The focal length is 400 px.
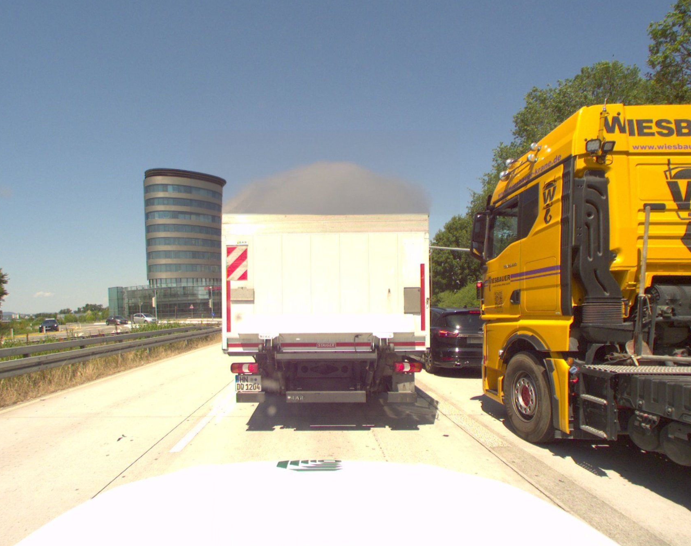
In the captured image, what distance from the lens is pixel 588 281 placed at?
13.9ft

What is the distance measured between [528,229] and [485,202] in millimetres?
1427

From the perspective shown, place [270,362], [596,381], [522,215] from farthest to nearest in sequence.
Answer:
[270,362], [522,215], [596,381]

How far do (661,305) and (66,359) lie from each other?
10488 mm

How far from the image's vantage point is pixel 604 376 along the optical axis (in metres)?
3.87

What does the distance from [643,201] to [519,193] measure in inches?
50.1

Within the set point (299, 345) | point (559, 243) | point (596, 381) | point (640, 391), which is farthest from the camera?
point (299, 345)

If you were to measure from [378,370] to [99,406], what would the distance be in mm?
4638

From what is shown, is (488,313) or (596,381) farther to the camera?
(488,313)

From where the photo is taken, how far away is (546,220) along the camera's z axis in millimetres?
4652

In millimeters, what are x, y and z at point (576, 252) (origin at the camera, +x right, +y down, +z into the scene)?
(2256, -178, 4272)

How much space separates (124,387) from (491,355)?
7021mm

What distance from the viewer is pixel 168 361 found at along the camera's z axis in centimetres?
1209

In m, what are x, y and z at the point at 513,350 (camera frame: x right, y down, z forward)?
(2.19, 1.05, 5.50)

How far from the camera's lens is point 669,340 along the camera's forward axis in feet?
14.8

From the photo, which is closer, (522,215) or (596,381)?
(596,381)

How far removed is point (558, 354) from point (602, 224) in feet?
4.44

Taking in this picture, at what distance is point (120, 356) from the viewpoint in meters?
11.3

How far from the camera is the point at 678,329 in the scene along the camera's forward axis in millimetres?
4504

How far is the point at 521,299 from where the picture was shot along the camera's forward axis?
5024 mm

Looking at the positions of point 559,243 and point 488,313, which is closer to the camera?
point 559,243

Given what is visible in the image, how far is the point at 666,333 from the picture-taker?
177 inches

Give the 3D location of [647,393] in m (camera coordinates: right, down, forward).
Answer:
(2.40, 0.98, 3.41)
